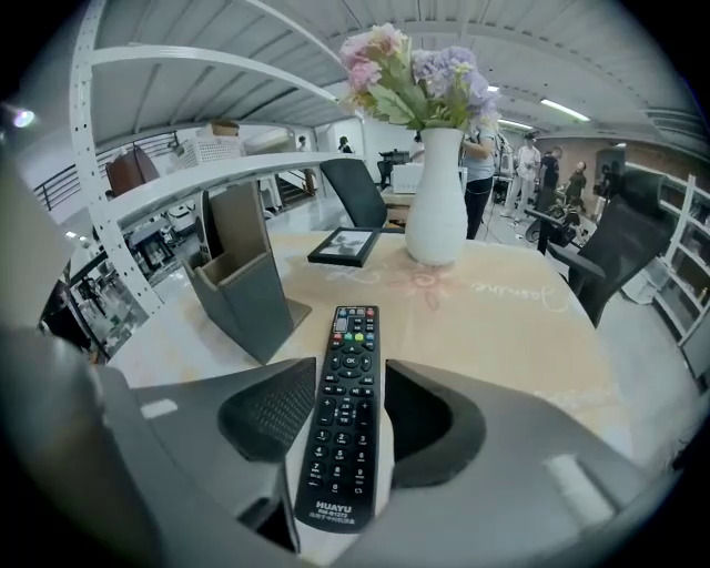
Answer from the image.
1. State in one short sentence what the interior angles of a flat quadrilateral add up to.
The interior angles of a flat quadrilateral add up to 360 degrees.
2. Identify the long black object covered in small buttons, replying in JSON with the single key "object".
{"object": "remote control"}
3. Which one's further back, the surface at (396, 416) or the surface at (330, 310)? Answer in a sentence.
Comparing the surface at (330, 310) and the surface at (396, 416), the more distant object is the surface at (330, 310).
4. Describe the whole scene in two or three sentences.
A gripper reaches over a table with a light patterned cover, where a handheld device with many buttons lies between its jaws. A dark upright holder, a framed picture and a white vase of pink and purple flowers stand farther back. Behind the table are office chairs, white shelving and several people in a large room with a ribbed ceiling.
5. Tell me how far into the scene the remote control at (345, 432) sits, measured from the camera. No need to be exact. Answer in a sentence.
From the viewpoint of this photo, the remote control at (345, 432) is 91 mm away.
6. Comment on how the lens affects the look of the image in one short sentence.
The wide-angle lens bends straight lines into curves and leaves the corners dark.
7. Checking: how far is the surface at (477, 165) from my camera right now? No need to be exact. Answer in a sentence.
Looking through the camera, the surface at (477, 165) is about 1101 mm away.
